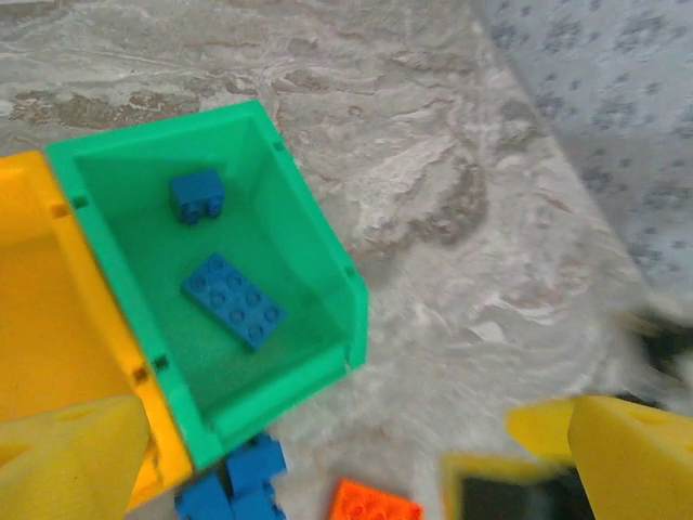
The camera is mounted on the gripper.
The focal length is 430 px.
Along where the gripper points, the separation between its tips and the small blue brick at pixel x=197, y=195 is 19.8 cm.
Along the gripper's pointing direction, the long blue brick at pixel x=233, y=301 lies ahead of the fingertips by 16.8 cm.
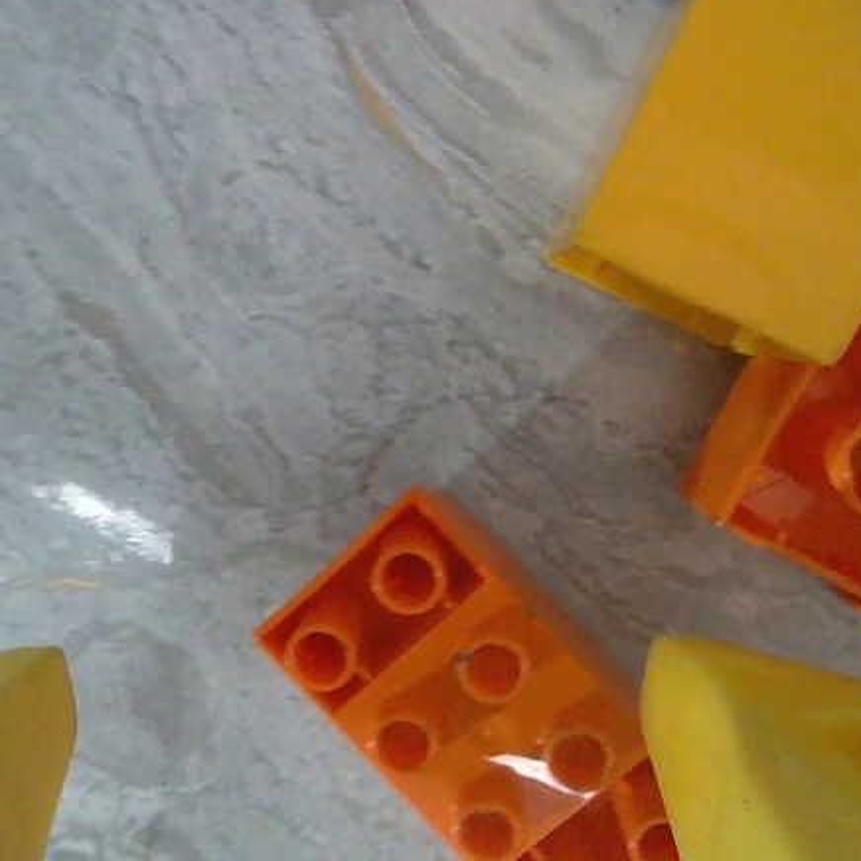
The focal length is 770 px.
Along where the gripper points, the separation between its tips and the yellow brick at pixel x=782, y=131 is 1.5 cm.
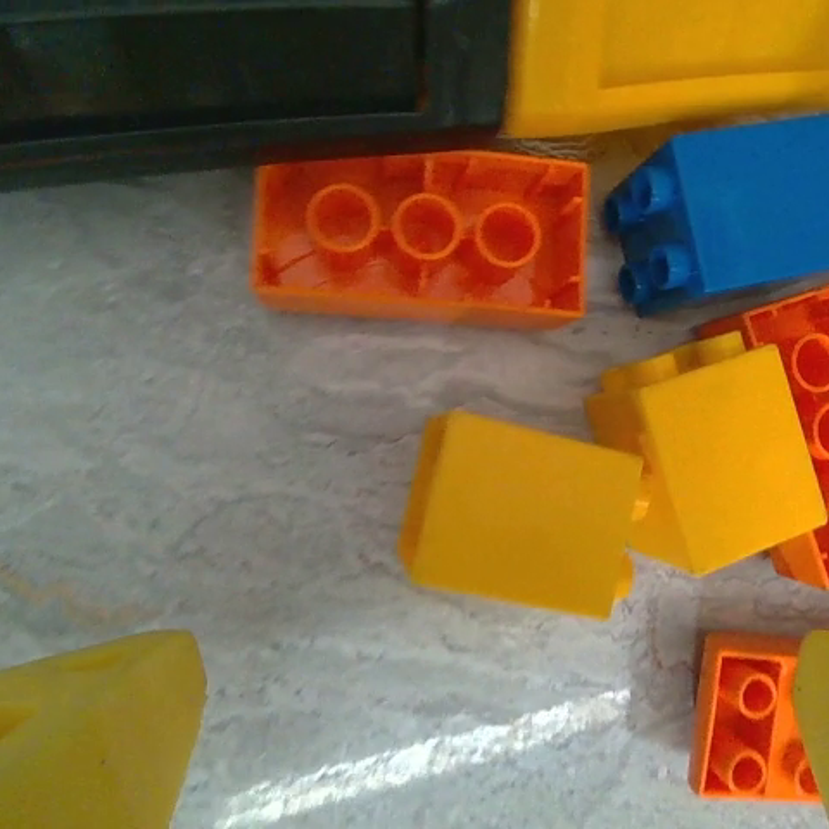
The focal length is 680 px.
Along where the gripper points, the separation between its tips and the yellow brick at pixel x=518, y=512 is 3.5 cm.
